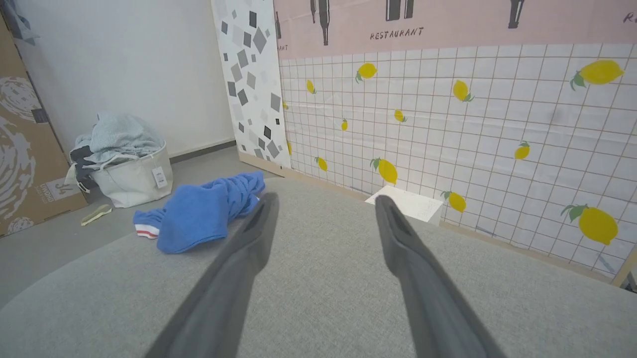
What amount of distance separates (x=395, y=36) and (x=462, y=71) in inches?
8.75

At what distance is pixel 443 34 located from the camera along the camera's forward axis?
63.5 cm

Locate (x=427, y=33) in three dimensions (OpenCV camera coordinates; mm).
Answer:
(302, -401, 658)

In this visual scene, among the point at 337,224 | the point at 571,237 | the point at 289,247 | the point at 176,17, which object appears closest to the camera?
the point at 289,247

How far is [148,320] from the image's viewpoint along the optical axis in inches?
9.37

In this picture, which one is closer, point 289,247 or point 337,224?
point 289,247

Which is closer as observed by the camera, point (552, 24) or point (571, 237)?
point (552, 24)

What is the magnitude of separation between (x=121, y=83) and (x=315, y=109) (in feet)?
4.032

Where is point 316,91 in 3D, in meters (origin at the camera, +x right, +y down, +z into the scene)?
(-0.002, -0.356, 0.994)

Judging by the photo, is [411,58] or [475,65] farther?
[411,58]

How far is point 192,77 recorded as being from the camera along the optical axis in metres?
1.658

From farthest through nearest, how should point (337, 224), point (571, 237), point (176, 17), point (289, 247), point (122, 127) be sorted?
point (176, 17) > point (122, 127) > point (571, 237) > point (337, 224) > point (289, 247)

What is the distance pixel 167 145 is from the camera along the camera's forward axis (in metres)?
1.677

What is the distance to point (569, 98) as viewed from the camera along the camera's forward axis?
0.510m

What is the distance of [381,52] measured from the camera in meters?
0.762

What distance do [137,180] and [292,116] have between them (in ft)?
2.643

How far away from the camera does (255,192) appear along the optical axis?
0.418m

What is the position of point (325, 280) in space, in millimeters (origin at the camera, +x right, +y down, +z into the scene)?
(9, 108, 259)

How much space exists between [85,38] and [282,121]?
1.151m

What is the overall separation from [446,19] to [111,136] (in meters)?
1.369

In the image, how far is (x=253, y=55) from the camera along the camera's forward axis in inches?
46.28

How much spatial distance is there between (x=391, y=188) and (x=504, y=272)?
644mm

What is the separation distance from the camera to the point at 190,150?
1.794 m
